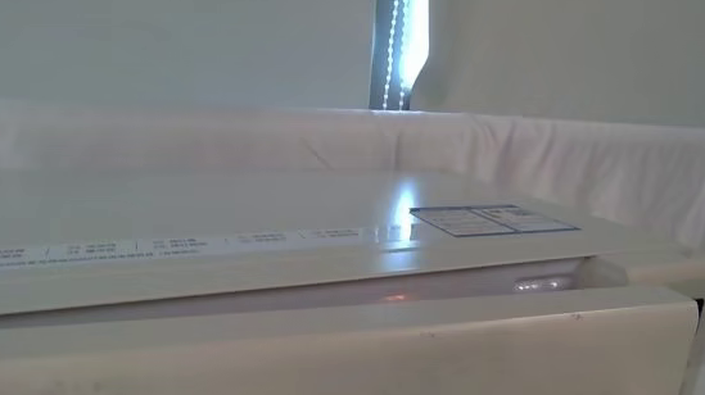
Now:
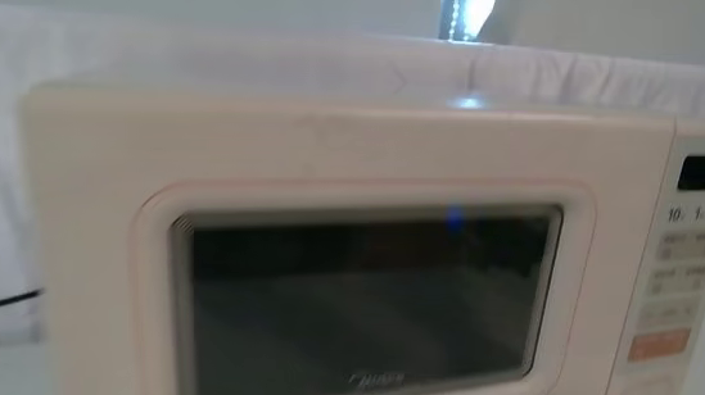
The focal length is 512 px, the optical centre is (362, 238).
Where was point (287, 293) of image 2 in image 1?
out of view
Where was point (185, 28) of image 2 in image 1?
[46, 110]
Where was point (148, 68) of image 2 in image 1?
out of view
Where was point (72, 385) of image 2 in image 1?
out of view
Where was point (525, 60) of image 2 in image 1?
[459, 130]
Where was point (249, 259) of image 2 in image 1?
out of view
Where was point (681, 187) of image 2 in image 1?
hidden
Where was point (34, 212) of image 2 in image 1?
out of view
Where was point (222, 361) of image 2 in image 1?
out of view
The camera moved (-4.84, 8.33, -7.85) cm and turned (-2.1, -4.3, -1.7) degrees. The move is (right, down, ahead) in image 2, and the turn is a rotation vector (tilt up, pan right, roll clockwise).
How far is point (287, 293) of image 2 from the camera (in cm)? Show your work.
In image 1: out of view, so can't triangulate
Estimated depth: about 27.0 cm
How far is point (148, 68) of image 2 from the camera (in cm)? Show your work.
In image 1: out of view, so can't triangulate
Estimated depth: about 50.4 cm
